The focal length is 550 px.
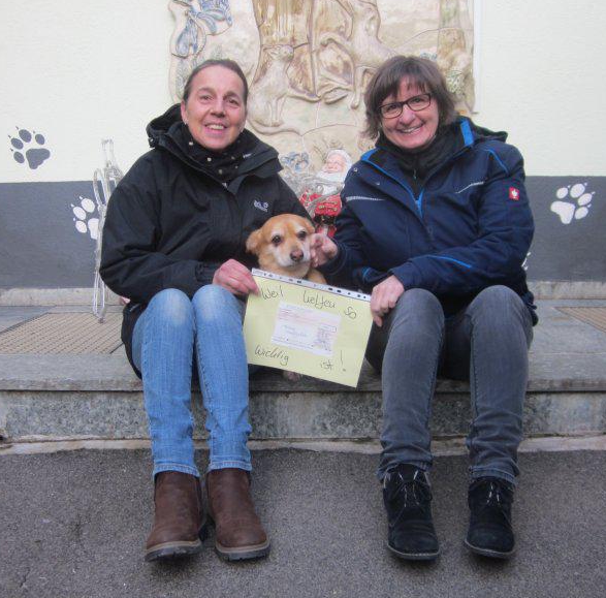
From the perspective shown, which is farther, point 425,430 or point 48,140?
point 48,140

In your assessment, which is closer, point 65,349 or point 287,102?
point 65,349

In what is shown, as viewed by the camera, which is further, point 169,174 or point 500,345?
point 169,174

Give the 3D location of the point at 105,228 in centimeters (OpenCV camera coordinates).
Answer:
(-70, -25, 195)

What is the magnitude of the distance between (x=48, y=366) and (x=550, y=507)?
207 cm

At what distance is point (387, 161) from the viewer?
2.06 metres

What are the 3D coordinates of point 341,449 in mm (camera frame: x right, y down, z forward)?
(150, 590, 2146)

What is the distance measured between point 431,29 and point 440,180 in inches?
85.5

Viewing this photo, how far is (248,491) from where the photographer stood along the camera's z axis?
164 centimetres

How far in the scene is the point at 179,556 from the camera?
1466 millimetres

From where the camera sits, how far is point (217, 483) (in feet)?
5.29

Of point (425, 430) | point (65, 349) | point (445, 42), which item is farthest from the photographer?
point (445, 42)

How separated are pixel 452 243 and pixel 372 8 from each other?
2381mm

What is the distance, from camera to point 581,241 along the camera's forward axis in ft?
13.0

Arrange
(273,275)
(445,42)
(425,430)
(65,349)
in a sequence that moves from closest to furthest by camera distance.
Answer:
1. (425,430)
2. (273,275)
3. (65,349)
4. (445,42)

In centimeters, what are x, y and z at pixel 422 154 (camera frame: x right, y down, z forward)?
(45, -54, 206)

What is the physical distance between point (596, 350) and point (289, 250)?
160 centimetres

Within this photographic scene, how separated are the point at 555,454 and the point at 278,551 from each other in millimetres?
1153

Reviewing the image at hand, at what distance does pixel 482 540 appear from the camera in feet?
4.86

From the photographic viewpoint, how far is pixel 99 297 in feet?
13.3

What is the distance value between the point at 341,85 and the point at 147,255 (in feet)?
7.78

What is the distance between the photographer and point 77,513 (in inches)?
70.0

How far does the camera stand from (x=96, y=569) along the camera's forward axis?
151cm
